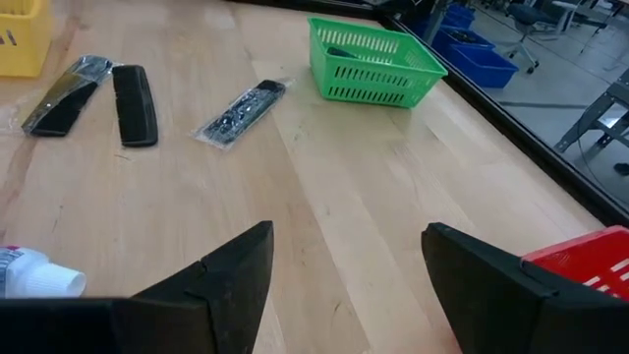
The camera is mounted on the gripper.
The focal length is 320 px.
[request] How far to go forward till I'm level with the black comb at 134,98? Measure in cm. Tell me briefly.
[reply] Looks like 19.7 cm.
[request] the 3d offset from hand to the yellow basket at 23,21 in hand frame
Measure in cm. Tell me briefly.
[reply] Shift 23.6 cm left, 8.3 cm up and 17.3 cm forward.
[request] I need to line up with the black comb at 134,98. How far sideways? Measure in cm. Tell me briefly.
[reply] About 17.6 cm left.
